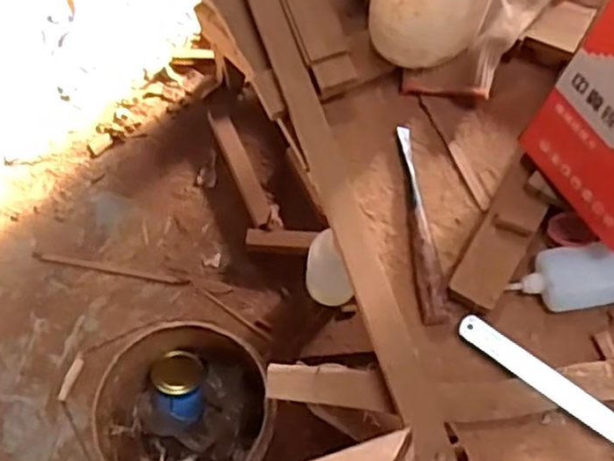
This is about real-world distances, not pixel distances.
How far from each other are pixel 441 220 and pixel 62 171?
0.969 metres

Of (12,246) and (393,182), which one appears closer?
(393,182)

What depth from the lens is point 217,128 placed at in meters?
1.368

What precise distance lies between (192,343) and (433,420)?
683 mm

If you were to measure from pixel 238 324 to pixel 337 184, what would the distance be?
74.4cm

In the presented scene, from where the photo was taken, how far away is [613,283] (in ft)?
1.828

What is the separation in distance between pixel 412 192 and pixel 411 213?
0.018 m

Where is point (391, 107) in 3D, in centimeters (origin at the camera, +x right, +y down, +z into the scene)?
(7.6, -10.8, 63.4)

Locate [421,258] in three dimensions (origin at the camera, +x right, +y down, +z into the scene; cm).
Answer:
(9.4, 2.4, 57.1)

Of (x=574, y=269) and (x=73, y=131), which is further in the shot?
(x=73, y=131)

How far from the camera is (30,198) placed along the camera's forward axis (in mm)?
1350

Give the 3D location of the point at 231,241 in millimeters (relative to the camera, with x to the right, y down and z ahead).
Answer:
(-142, 23, 1317)

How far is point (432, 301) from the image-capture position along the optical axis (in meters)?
0.556

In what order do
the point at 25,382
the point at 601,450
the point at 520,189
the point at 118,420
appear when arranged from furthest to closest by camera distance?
the point at 25,382
the point at 118,420
the point at 520,189
the point at 601,450

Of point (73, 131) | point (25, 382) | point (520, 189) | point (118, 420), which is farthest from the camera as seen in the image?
point (73, 131)

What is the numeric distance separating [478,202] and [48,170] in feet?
3.299

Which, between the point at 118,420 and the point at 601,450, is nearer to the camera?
the point at 601,450

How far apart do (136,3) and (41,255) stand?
55.7cm

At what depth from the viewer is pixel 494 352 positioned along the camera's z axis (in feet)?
1.809

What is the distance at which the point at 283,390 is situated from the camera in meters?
0.545

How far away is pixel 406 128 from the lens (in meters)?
0.624

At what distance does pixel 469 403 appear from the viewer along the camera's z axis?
52.7 cm

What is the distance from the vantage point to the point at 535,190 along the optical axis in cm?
58.0
